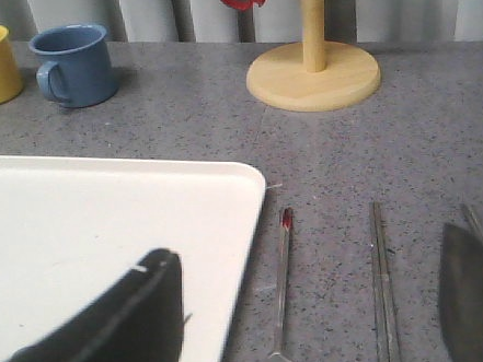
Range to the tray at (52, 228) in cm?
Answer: ~41.3 cm
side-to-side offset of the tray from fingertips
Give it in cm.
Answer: Left by 19.6 cm
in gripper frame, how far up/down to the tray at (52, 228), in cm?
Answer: Down by 14.0 cm
